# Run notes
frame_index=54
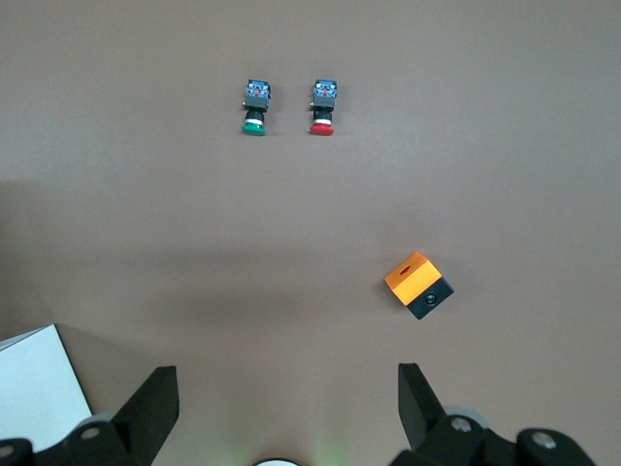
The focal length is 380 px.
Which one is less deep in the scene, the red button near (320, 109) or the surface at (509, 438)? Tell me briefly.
Closer: the red button near (320, 109)

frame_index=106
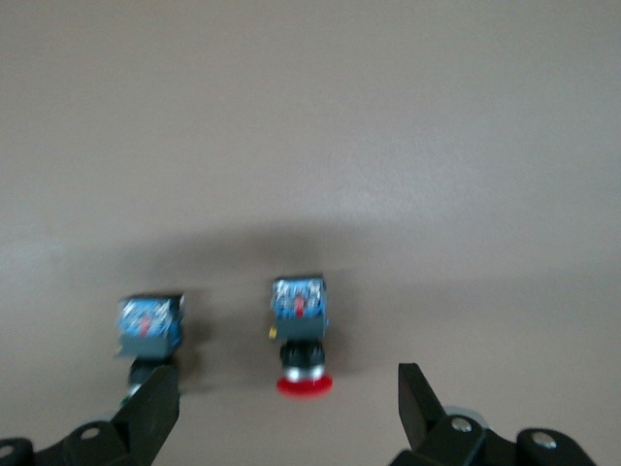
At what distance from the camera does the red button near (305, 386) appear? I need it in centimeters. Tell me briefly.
25.4 cm or so.

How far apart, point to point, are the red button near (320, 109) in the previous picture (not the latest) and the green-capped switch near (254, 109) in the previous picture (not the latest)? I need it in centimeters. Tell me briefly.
They're about 10.4 cm apart.

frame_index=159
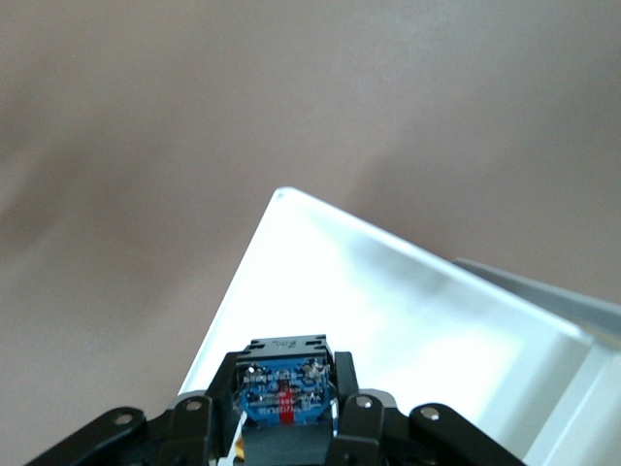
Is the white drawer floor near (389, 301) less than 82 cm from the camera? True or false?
true

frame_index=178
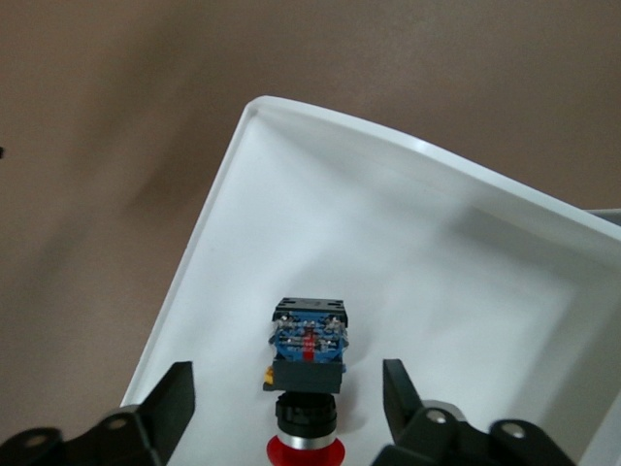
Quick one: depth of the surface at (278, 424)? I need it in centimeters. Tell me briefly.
About 17.3 cm from the camera.

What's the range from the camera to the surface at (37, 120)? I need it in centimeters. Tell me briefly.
Roughly 34.8 cm.

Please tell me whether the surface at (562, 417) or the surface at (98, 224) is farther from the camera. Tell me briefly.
The surface at (98, 224) is the more distant one.

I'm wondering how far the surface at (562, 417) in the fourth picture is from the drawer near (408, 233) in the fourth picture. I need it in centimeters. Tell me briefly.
roughly 11.9 cm

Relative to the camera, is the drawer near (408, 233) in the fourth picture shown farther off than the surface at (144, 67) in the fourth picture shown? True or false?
false

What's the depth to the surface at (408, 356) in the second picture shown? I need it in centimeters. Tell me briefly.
Roughly 27.5 cm.

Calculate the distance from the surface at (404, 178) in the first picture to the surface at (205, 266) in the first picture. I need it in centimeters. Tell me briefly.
I'd say 36.9 cm.

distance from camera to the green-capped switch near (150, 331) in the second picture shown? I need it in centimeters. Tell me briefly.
25.2 cm or so.

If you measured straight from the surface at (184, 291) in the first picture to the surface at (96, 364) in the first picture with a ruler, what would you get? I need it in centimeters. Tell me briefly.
Estimated: 21.9 cm.

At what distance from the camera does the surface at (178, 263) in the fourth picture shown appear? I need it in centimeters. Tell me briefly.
Roughly 35.1 cm.

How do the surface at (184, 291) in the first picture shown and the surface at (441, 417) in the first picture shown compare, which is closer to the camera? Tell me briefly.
It's the surface at (441, 417) in the first picture shown.

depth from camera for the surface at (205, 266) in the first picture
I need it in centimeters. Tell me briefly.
The camera is 64.8 cm from the surface at (205, 266) in the first picture.

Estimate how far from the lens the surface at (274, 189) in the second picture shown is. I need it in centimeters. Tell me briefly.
Around 27.3 cm.

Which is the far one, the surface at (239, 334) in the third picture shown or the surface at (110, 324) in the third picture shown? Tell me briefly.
The surface at (110, 324) in the third picture shown, by depth.

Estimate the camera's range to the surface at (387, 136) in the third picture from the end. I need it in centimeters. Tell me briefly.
I'd estimate 26.9 cm.

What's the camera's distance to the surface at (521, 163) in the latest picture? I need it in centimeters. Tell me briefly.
Looks like 33.1 cm.

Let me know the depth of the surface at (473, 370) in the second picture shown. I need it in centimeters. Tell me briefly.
Approximately 27.4 cm.

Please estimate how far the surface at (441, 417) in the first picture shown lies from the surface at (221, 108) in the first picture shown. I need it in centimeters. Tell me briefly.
Roughly 59.1 cm.

